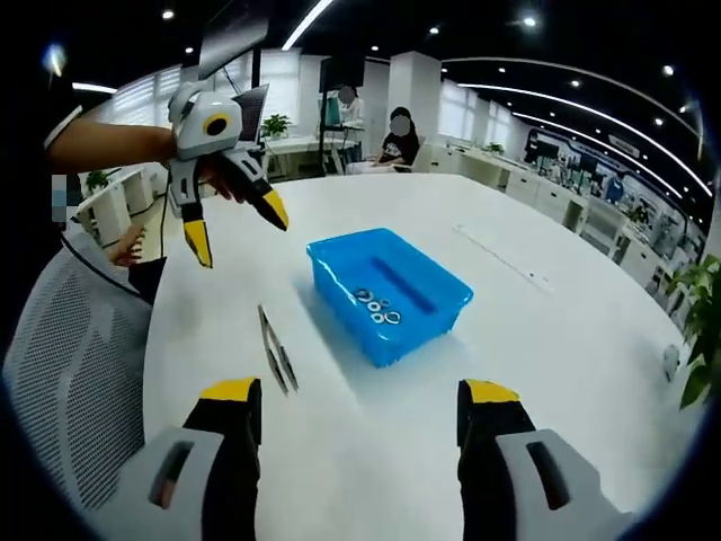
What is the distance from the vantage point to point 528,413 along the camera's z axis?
0.538 ft

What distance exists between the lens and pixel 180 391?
0.517ft

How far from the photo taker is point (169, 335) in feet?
0.680

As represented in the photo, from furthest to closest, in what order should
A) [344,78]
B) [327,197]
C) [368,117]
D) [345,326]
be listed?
[368,117], [344,78], [327,197], [345,326]

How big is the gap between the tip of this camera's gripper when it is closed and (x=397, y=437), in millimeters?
79

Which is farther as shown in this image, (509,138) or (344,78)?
(509,138)

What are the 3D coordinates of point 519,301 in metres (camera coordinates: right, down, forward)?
(0.238, 0.040, 0.304)

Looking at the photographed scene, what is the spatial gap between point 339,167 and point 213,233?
2.137 m

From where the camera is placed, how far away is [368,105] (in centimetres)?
364.2

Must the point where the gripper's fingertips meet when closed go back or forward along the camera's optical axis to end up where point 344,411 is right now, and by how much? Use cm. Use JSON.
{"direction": "forward", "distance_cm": 4.9}

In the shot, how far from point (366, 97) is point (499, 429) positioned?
4854mm

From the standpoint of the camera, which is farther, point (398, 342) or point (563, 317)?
point (563, 317)

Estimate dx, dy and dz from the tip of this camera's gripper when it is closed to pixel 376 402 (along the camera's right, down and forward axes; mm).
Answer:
(8, 48, 58)

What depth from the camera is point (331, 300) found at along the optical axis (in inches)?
10.65

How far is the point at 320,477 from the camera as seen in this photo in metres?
0.126

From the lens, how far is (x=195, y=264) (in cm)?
32.4

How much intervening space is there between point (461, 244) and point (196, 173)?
1.460 feet

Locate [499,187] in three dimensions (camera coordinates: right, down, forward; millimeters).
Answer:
(2231, -1429, 3245)

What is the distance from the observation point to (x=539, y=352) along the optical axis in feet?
0.741

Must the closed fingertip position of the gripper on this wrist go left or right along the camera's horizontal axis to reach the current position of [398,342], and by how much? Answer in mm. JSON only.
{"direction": "right", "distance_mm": 25}

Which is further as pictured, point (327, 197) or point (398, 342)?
point (327, 197)

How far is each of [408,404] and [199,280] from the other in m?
0.319

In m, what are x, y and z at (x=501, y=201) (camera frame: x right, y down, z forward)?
(0.538, -0.286, 0.779)

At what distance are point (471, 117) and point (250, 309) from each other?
241.81 inches

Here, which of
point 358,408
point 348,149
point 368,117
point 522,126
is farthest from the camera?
point 522,126

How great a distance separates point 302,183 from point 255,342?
23.98 inches

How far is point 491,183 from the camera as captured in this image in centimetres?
280.7
